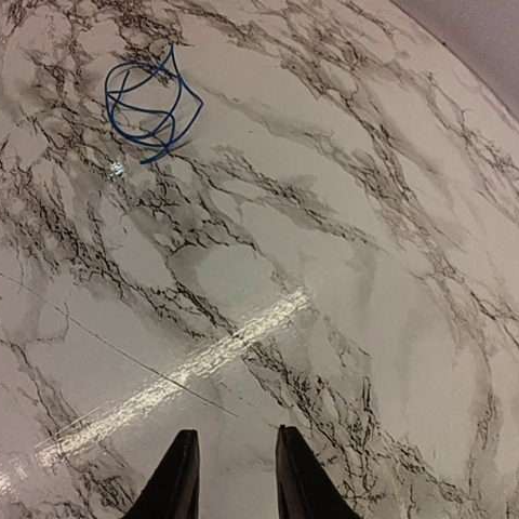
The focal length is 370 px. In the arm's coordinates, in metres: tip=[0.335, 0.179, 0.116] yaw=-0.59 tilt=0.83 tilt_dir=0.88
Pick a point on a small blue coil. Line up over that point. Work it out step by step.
Small blue coil: at (112, 96)
Where the gripper would land: (217, 421)
Error right in the picture ≈ -0.084 m
Error up in the picture ≈ 0.226 m
Picture right, in the arm's axes = (cos(yaw), sin(yaw)) = (cos(-0.59), sin(-0.59)) = (0.831, -0.556)
Picture up, in the arm's axes = (-sin(yaw), cos(yaw)) = (0.556, 0.831)
Move = error right × picture right + error up × picture up = -0.084 × (0.831, -0.556) + 0.226 × (0.556, 0.831) = (0.056, 0.235) m
New position = tip + move = (0.335, 0.179) + (0.056, 0.235) = (0.391, 0.414) m
Length of the move = √(0.056² + 0.235²) = 0.242 m
Lined up before the move (within 0.02 m)? 0.242 ≥ 0.02, so no
